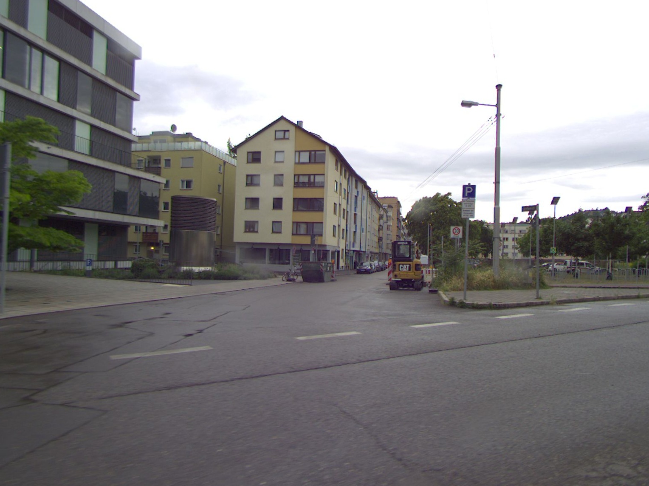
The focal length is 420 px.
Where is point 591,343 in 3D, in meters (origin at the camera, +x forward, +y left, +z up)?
(7.15, -4.53, -1.64)

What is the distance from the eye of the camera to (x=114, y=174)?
3180 cm

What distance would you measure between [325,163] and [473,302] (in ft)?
126

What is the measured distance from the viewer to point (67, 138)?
30.6 metres

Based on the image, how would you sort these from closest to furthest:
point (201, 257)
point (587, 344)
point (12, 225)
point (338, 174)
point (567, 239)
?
1. point (587, 344)
2. point (12, 225)
3. point (201, 257)
4. point (567, 239)
5. point (338, 174)

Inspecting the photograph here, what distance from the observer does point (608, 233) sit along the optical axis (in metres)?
33.7

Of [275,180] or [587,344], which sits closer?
[587,344]

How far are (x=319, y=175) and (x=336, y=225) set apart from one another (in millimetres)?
9880

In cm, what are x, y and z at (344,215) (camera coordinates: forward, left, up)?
(6339, -305, 397)

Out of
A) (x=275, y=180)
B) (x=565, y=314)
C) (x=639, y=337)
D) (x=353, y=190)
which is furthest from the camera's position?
(x=353, y=190)

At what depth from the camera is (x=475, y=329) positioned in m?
8.37

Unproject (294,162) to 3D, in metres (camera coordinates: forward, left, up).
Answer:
(50.32, 3.64, 9.27)

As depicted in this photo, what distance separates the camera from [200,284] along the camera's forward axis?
62.7 ft

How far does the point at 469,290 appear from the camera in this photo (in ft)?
53.3

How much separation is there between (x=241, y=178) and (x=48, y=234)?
39303 millimetres

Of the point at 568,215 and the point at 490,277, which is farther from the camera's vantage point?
the point at 568,215

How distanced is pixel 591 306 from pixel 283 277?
784 inches

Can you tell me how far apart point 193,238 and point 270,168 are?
2236 centimetres

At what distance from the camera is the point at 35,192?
47.7ft

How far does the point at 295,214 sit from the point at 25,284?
1445 inches

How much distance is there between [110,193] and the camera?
1231 inches

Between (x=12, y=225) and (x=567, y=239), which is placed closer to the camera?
(x=12, y=225)

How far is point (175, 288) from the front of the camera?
1668cm
